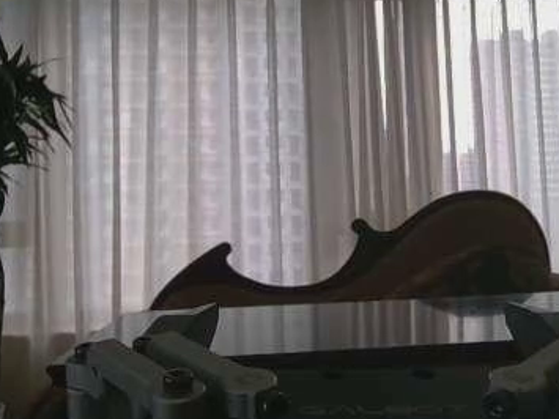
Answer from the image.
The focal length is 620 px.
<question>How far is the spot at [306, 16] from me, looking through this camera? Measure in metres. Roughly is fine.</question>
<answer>Depth: 3.1 meters.</answer>
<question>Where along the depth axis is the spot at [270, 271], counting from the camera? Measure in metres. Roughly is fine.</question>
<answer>I'd say 3.1 meters.</answer>
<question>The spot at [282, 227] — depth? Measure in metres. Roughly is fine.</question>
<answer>3.1 meters or so.</answer>
